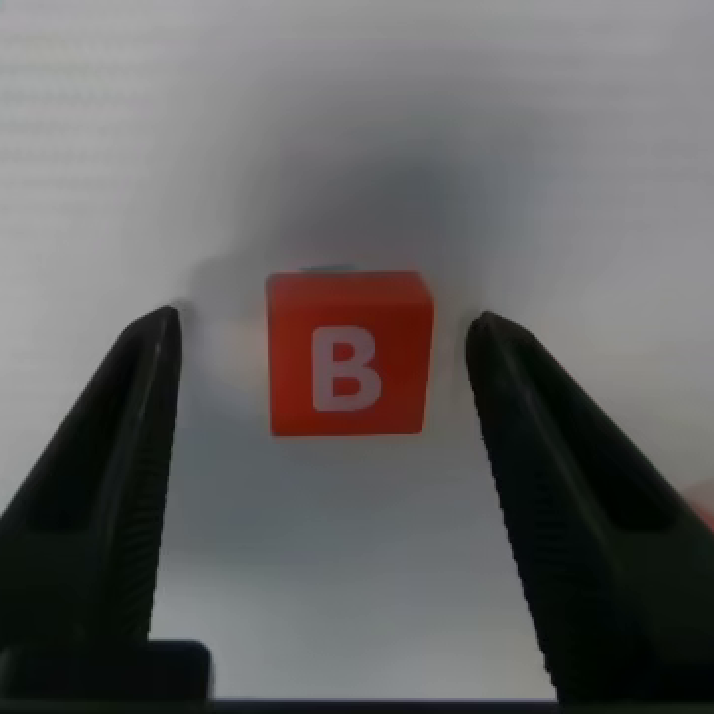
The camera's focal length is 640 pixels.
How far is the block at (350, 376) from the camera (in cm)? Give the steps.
Physical size ~ 3.1 cm
Endpoints: (350, 272), (350, 435)
Size in the image = 435 - 272 = 163 px
Distance from the camera = focal length * physical size / size in the image = 640 * 3.1 / 163 = 12.2 cm
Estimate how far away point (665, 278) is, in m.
0.127
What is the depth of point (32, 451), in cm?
14.6
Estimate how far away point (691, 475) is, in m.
0.149
